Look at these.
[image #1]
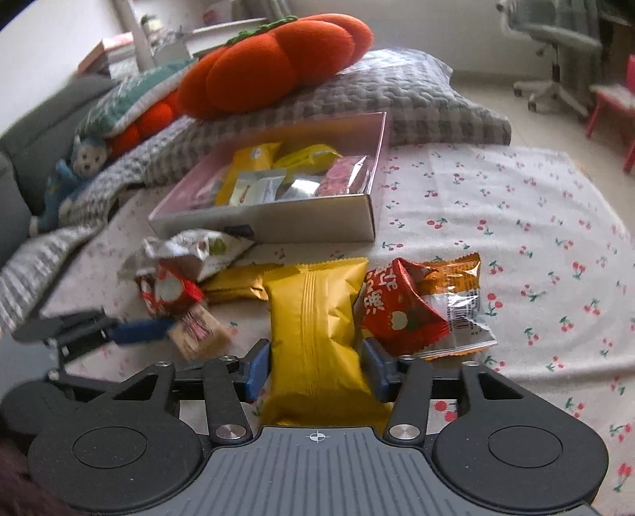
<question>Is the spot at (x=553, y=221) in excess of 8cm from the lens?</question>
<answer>Yes</answer>
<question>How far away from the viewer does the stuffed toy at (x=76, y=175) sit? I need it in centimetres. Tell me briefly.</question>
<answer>Roughly 54.4cm from the viewpoint.</answer>
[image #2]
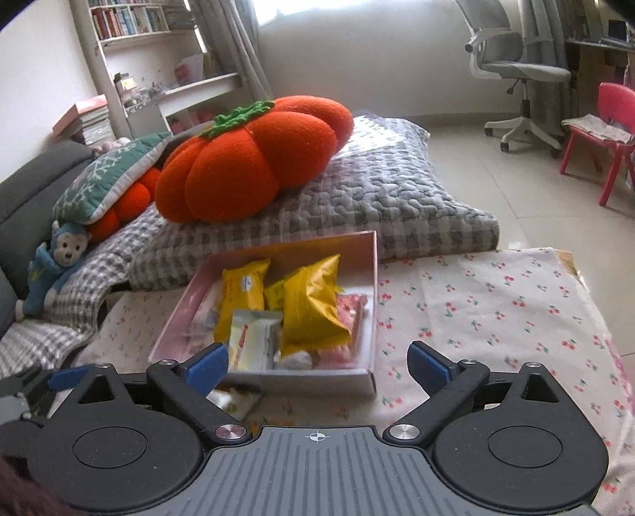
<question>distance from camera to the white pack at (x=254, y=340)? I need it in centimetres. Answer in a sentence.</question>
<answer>It's about 30.4cm away.</answer>
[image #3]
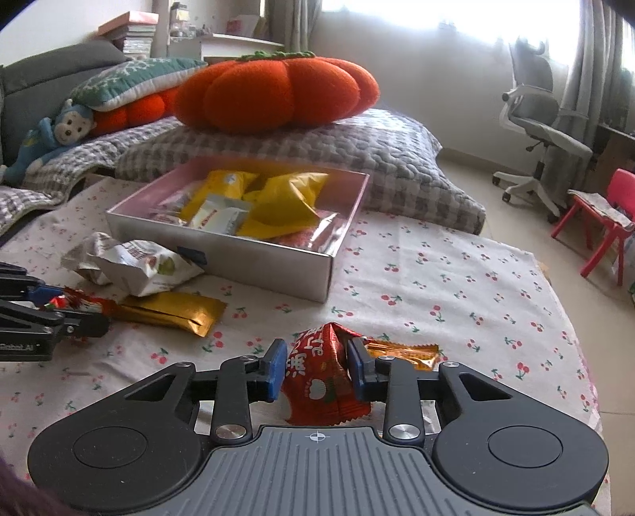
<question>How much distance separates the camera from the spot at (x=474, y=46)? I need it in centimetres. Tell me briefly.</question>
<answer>138.2cm from the camera.</answer>
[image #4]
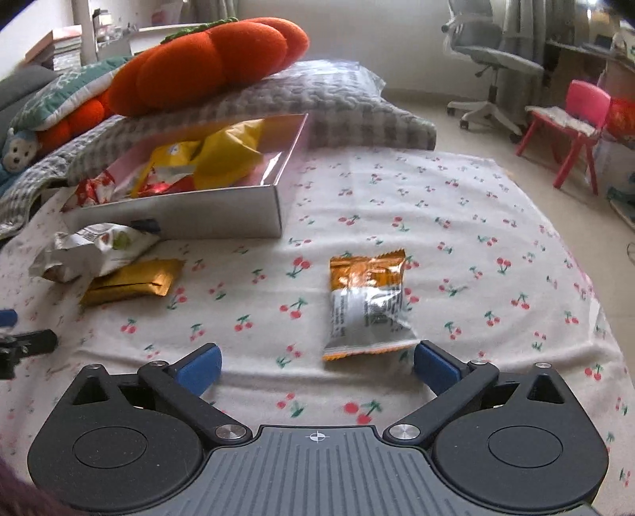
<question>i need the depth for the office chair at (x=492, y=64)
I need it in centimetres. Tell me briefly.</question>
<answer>Depth: 106.0cm.</answer>
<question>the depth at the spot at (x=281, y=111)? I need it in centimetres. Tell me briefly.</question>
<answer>Somewhere near 35.0cm.</answer>
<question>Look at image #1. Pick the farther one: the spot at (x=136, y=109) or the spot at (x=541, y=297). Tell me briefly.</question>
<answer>Looks like the spot at (x=136, y=109).</answer>
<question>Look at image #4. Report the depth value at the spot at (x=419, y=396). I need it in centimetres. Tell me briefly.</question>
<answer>Roughly 13.2cm from the viewpoint.</answer>
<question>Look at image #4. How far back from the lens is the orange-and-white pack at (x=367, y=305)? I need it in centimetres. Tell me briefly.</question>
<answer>Close to 15.9cm.</answer>
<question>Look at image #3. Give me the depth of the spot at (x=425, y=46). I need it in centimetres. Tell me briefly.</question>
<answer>150.6cm or so.</answer>
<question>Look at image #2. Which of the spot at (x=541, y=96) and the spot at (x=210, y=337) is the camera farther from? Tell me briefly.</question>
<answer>Farther: the spot at (x=541, y=96)</answer>
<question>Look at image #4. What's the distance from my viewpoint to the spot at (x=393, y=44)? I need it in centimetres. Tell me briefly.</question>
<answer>Estimated at 156.2cm.</answer>
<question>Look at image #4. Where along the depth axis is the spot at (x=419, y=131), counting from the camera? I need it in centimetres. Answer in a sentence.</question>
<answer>It's about 34.4cm away.</answer>
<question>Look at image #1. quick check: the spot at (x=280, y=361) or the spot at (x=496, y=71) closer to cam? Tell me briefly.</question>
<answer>The spot at (x=280, y=361), it seems.</answer>
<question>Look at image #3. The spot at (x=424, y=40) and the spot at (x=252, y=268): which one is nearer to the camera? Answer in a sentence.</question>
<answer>The spot at (x=252, y=268) sits closer.</answer>
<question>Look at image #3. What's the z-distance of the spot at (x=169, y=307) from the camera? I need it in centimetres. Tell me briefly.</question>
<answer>About 20.3cm.</answer>
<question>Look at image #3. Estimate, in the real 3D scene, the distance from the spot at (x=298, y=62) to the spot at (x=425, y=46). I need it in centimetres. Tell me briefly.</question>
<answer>185.0cm</answer>
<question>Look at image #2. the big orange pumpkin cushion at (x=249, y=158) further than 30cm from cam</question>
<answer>Yes</answer>
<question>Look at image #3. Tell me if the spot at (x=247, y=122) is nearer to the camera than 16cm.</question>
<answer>No</answer>
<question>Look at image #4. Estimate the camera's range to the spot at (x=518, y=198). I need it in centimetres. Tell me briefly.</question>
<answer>Roughly 26.2cm.</answer>
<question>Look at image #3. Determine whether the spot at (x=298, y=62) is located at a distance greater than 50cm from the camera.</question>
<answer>No</answer>
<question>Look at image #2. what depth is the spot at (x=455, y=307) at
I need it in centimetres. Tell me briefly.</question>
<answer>Depth: 29.5cm.</answer>
